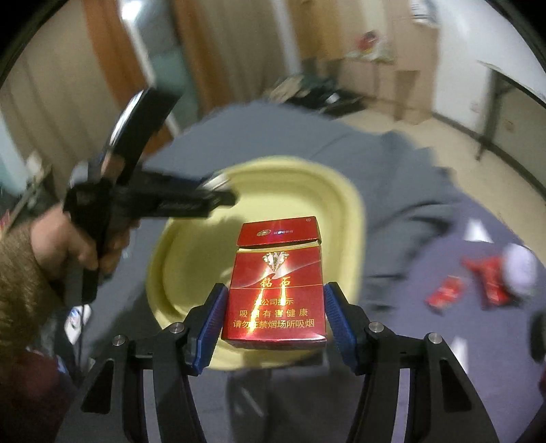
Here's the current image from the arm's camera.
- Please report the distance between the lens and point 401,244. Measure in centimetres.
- approx. 27.2 cm
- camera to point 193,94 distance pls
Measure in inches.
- approx. 60.8 in
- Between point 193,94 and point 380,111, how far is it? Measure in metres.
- approx. 1.685 m
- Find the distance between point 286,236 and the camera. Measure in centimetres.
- approx. 13.6 cm
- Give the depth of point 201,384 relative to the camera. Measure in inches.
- approx. 8.7 in
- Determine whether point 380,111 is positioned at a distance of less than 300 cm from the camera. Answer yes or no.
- yes
